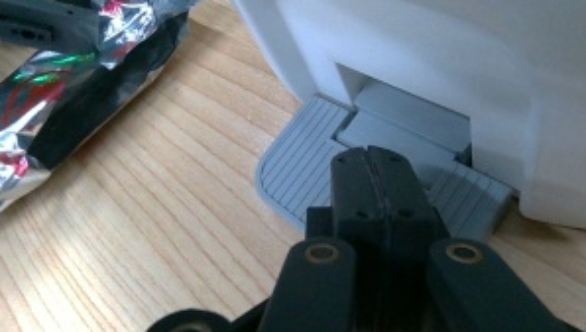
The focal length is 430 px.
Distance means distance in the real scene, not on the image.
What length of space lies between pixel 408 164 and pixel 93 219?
0.121 meters

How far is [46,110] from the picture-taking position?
17.0cm

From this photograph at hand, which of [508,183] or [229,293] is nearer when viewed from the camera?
[508,183]

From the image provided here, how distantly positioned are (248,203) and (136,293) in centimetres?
4.5

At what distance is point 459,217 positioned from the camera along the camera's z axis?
4.14 inches

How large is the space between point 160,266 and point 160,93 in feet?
0.269

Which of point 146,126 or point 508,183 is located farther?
point 146,126

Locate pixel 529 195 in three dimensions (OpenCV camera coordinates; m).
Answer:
(0.053, 0.007, 0.091)

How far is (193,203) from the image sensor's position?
5.96 inches

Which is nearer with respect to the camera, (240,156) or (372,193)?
(372,193)

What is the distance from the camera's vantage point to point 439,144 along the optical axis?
115 mm

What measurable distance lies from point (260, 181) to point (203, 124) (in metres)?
0.051

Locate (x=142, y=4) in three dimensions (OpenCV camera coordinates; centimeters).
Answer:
(-6.5, -7.0, 19.0)

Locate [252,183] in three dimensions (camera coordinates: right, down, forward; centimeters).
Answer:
(-1.3, 0.6, 14.7)

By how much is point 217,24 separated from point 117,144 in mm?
72

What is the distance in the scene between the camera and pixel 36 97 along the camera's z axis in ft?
0.590

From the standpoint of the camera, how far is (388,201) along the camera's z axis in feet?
0.263

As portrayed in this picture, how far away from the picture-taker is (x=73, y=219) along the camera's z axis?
0.555 feet

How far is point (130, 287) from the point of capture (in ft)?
0.468

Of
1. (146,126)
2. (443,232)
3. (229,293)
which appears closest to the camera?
(443,232)

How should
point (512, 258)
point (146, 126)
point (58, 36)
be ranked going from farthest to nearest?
point (58, 36)
point (146, 126)
point (512, 258)

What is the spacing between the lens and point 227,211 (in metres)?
0.145

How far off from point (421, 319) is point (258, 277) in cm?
6.2
